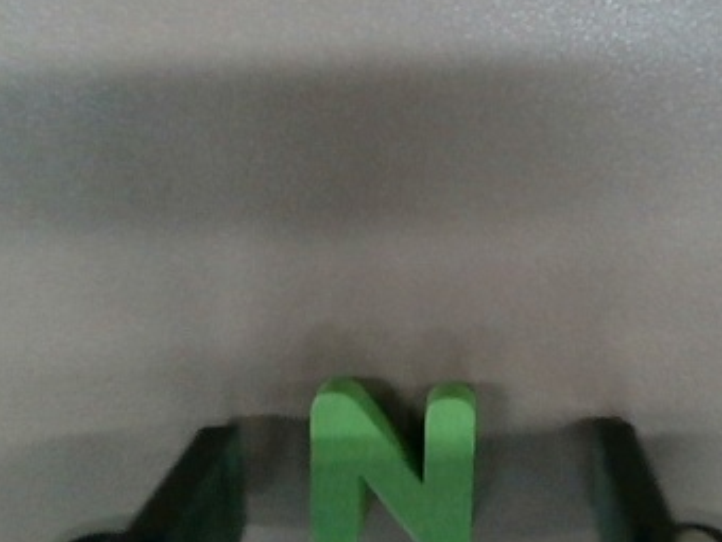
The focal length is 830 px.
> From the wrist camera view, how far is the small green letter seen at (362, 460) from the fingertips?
22 mm
